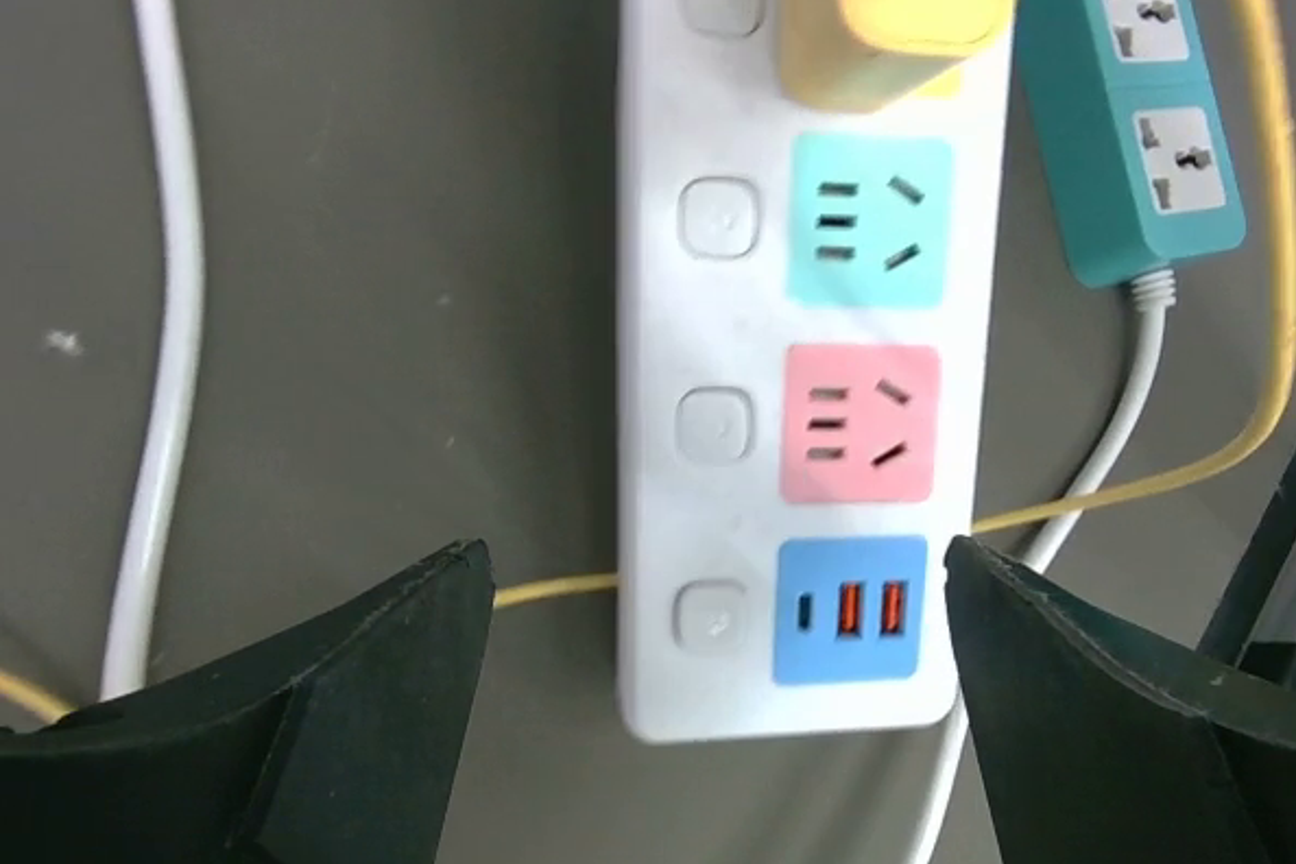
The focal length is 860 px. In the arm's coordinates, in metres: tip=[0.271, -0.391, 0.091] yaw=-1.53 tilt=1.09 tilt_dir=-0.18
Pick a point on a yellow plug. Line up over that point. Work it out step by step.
Yellow plug: pixel (884, 3)
Going straight down, the gripper lands at: (661, 566)
Offset right in the image ~ 0.008 m
Offset up in the image ~ 0.079 m
Image right, in the arm's axes = (cos(yaw), sin(yaw)) = (cos(-1.53), sin(-1.53)) = (0.041, -0.999)
Image up, in the arm's axes = (-sin(yaw), cos(yaw)) = (0.999, 0.041)
Move = offset right * image right + offset up * image up = 0.008 * (0.041, -0.999) + 0.079 * (0.999, 0.041) = (0.079, -0.005) m
Target = tip + move = (0.271, -0.391) + (0.079, -0.005) = (0.350, -0.396) m
Distance to move = sqrt(0.079**2 + (-0.005)**2) = 0.079 m
Lined up to begin with (within 0.02 m)? 0.079 >= 0.02, so no
